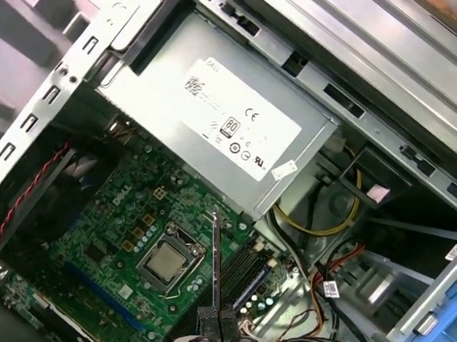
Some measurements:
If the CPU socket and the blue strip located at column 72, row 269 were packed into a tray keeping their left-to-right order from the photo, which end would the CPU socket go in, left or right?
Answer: Right
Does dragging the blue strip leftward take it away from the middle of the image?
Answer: Yes
